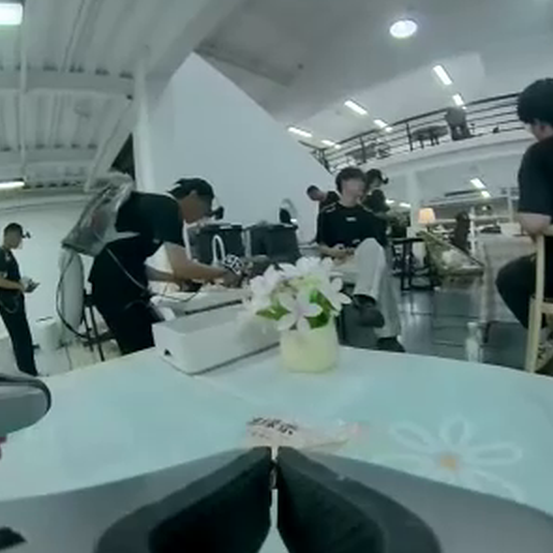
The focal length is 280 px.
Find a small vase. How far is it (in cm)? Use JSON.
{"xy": [306, 351], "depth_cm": 46.8}
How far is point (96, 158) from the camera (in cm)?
319.1
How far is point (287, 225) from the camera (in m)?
3.22
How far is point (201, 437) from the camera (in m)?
0.32
